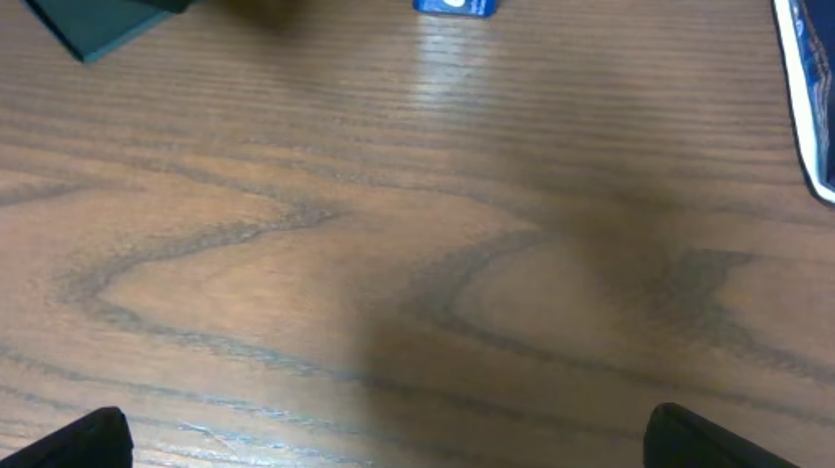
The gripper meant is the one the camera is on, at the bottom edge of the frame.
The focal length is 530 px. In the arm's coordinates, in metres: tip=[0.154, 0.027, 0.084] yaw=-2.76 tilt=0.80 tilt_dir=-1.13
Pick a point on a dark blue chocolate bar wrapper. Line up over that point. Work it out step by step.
Dark blue chocolate bar wrapper: pixel (834, 12)
Going straight down, the gripper lands at: (396, 453)
Gap right in the picture ≈ 0.179 m
Gap up in the picture ≈ 0.169 m
Picture right, in the arm's axes = (cos(yaw), sin(yaw)) = (cos(-2.76), sin(-2.76)) = (-0.928, -0.372)
Picture up, in the arm's axes = (-sin(yaw), cos(yaw)) = (0.372, -0.928)
Move = gap right × picture right + gap up × picture up = 0.179 × (-0.928, -0.372) + 0.169 × (0.372, -0.928) = (-0.103, -0.223) m
Target = tip + move = (0.154, 0.027) + (-0.103, -0.223) = (0.051, -0.196) m
Distance to move = √((-0.103)² + (-0.223)²) = 0.246 m
Lined up to begin with (within 0.02 m)? 0.246 ≥ 0.02, so no
